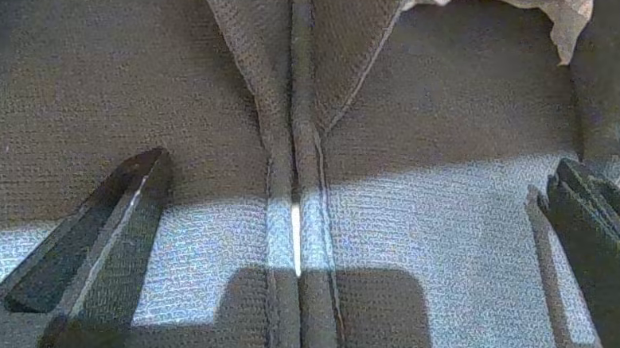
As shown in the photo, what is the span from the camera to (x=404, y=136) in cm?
14.5

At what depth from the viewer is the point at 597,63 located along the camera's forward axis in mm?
150

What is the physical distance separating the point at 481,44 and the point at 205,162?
97mm

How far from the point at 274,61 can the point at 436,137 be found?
50 millimetres

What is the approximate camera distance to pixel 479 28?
167mm

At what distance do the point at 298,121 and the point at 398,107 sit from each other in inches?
1.22

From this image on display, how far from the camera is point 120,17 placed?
6.31 inches

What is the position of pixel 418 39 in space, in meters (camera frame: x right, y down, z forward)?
(0.034, -0.043, 0.165)

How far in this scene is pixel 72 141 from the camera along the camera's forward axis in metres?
0.132

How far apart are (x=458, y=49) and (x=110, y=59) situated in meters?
0.106

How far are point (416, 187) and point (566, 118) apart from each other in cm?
5.9

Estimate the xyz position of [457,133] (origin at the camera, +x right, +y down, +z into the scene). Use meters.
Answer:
(0.042, -0.012, 0.148)

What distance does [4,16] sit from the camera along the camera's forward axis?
0.156 metres

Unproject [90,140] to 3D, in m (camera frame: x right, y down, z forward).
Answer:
(-0.056, -0.009, 0.133)

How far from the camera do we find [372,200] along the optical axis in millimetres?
132

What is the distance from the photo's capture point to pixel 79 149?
130 millimetres

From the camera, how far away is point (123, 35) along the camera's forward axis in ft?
0.513

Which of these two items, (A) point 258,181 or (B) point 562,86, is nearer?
(A) point 258,181
